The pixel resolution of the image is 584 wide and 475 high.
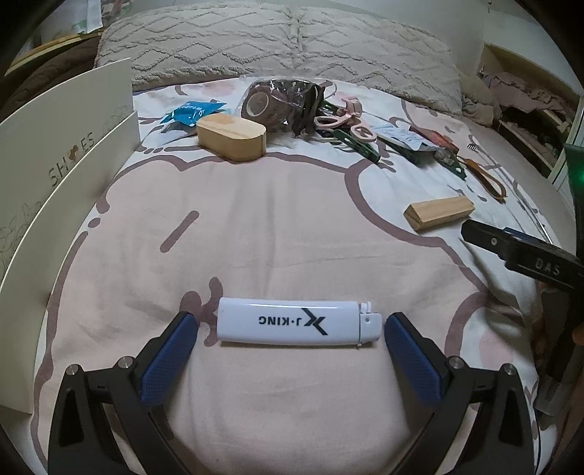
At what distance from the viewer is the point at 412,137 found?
220 millimetres

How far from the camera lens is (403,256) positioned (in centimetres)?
12.7

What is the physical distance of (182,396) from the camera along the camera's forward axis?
0.236 ft

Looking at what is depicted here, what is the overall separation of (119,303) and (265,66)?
619 mm

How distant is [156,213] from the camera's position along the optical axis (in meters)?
0.134

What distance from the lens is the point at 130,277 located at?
4.02 inches

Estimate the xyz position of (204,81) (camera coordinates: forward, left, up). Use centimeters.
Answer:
(42.7, 22.0, 43.7)

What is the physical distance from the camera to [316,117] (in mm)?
214

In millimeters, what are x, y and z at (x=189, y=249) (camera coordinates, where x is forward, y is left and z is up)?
(119, 57, 1)

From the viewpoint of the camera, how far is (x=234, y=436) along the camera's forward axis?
6.5cm

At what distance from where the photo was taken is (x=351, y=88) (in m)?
0.320

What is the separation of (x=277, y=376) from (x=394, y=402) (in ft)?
0.180

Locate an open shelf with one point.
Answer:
[525,103]

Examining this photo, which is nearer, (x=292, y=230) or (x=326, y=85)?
(x=292, y=230)

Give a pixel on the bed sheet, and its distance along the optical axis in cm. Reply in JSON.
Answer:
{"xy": [278, 226], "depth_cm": 13.4}

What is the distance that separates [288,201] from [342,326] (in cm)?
8.9

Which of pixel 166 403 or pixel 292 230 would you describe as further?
pixel 292 230

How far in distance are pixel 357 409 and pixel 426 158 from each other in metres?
0.273

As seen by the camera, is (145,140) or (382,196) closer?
(382,196)
